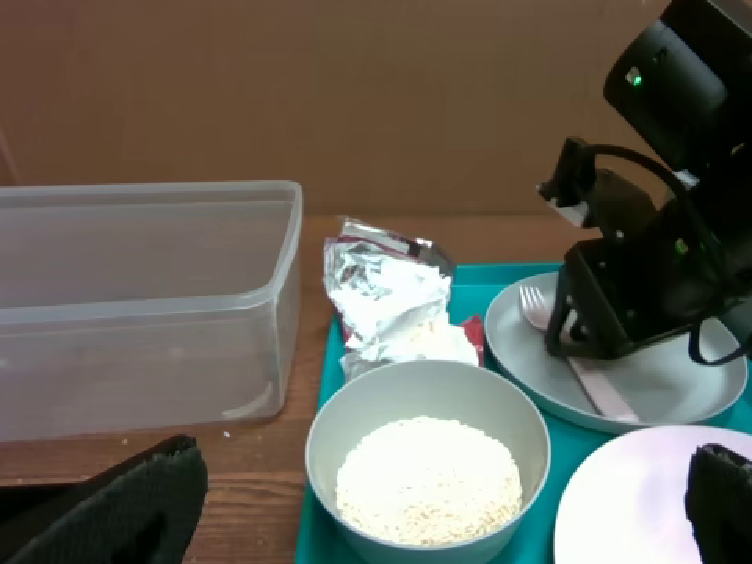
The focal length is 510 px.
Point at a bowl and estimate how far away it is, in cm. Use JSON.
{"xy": [434, 389], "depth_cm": 30.3}
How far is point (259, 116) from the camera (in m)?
0.566
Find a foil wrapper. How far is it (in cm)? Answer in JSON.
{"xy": [389, 271], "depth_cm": 38.8}
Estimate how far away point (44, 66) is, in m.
0.537
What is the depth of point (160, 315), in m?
0.255
